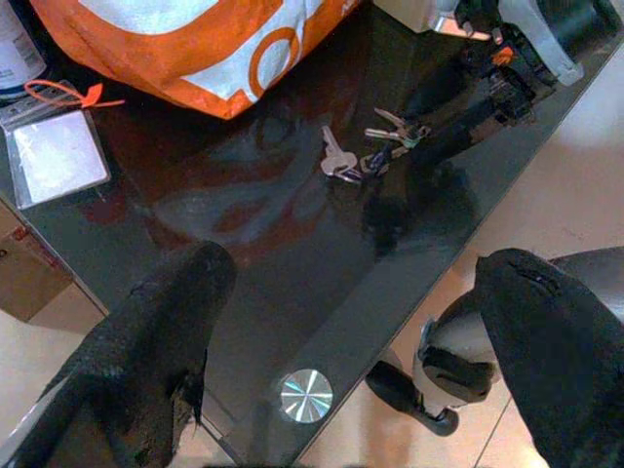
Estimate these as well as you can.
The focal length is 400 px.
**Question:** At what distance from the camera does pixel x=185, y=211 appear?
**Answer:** Pixel x=185, y=211 sits about 29.3 centimeters away.

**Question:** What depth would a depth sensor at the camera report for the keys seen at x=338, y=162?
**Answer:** Roughly 31.5 centimeters from the viewpoint.

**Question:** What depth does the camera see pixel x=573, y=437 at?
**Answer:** Roughly 6.6 centimeters.

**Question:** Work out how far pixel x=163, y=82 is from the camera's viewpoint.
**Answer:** About 28.8 centimeters.

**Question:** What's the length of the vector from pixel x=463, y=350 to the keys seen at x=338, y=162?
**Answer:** Roughly 32.6 centimeters in a straight line.

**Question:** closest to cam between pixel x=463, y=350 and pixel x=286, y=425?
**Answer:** Should be pixel x=286, y=425.

